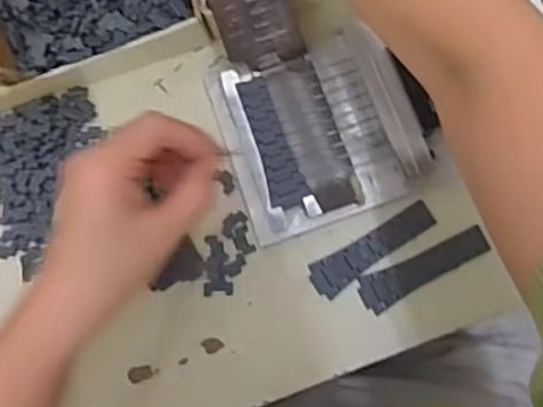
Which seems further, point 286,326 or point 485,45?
point 286,326

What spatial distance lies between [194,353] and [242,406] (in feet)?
0.139

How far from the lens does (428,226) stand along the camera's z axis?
0.423m

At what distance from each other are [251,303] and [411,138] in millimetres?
143

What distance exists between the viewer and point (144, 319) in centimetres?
43.3

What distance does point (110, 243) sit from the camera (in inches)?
13.07

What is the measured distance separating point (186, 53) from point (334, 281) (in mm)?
180

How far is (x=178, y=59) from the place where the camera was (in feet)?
1.481

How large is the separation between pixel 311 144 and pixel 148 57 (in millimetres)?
130

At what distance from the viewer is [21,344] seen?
0.333 meters

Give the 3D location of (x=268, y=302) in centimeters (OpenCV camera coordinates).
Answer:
(-0.1, 6.1, 42.9)

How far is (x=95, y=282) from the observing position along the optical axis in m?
0.335

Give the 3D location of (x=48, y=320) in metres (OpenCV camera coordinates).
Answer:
(-0.104, 0.054, 0.333)

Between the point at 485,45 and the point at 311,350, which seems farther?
the point at 311,350

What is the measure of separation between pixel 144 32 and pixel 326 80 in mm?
120

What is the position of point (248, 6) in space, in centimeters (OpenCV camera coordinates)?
(-1.4, -12.0, 40.2)

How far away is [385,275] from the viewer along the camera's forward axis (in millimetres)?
421

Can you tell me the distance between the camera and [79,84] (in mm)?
454

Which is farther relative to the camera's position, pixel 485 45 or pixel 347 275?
pixel 347 275

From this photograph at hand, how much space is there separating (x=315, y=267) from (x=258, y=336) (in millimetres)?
55

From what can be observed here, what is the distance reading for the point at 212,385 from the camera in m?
0.424
